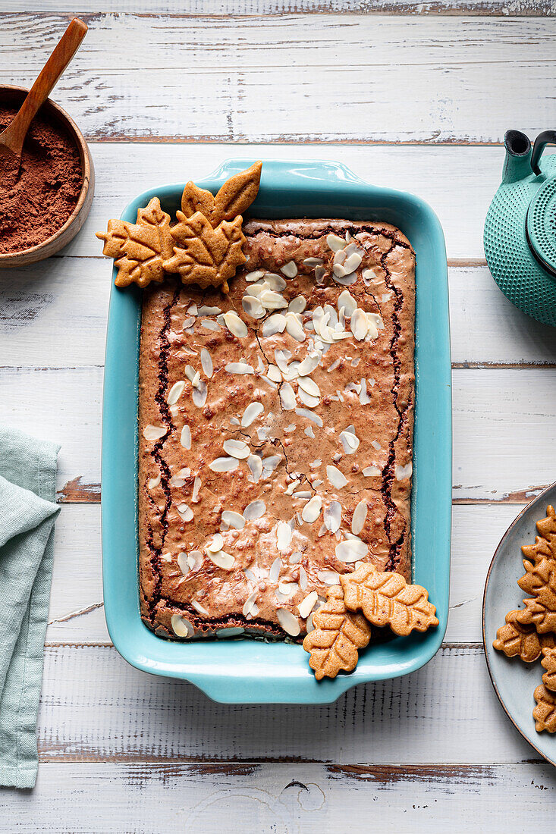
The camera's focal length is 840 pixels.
Euclidean distance the turquoise baking dish at [431, 456] to the browned cake crust at [275, 431]: 10.6 centimetres.
true width of the turquoise baking dish: 23.2 centimetres.
width (the browned cake crust): 18.8 centimetres.
the oak leaf cookie at [388, 600] span across: 3.5 centimetres.
the turquoise baking dish long side: 36.0 centimetres.
the browned cake crust maximum length: 29.2 centimetres.
the ceramic baking dish handle at [290, 172] actual length: 10.3 centimetres.
